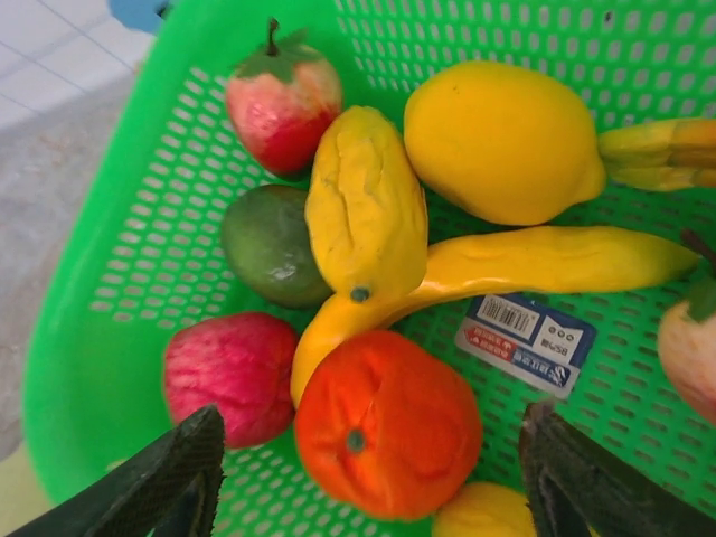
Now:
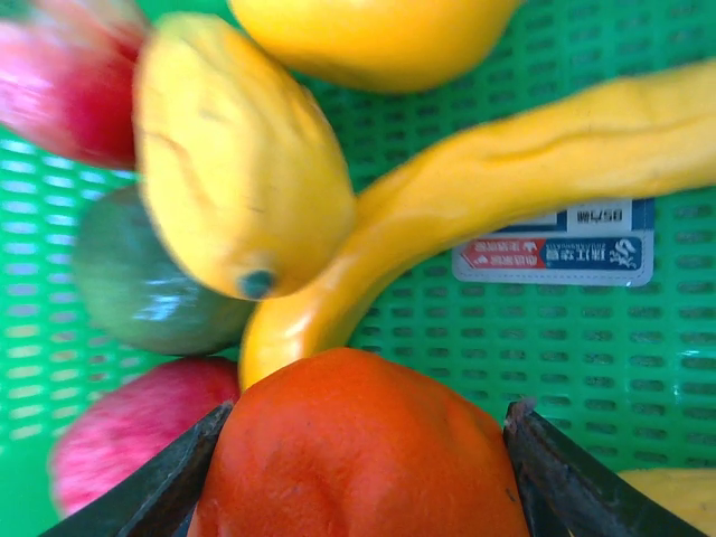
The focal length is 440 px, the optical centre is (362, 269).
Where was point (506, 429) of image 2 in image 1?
on the gripper
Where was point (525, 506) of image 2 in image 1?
on the gripper
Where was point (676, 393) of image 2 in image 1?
out of view
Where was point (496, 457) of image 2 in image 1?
on the gripper
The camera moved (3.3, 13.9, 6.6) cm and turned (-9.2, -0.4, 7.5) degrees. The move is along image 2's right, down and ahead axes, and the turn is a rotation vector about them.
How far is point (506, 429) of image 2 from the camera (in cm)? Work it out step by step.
Match in image 1: it moves with the camera, so can't triangulate
Estimated depth: about 9.1 cm
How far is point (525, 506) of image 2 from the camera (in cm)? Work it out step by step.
Match in image 1: it moves with the camera, so can't triangulate
Estimated depth: about 8.1 cm
